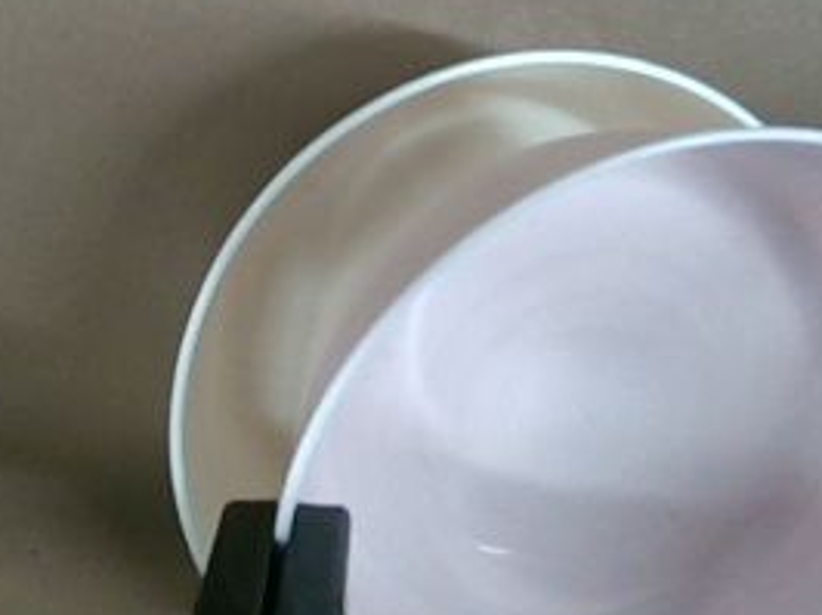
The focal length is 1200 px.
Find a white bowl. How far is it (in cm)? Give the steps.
Pixel: (415, 171)
Opposite edges: (171, 421), (626, 59)
Size in pixels = √((626 - 171)² + (421 - 59)²) = 581 px
Actual size ≈ 10.6 cm
Depth = focal length × actual size / size in pixels = 1200 × 10.6 / 581 = 21.9 cm
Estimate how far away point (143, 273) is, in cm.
22.0
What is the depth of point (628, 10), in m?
0.231
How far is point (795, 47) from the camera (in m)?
0.239
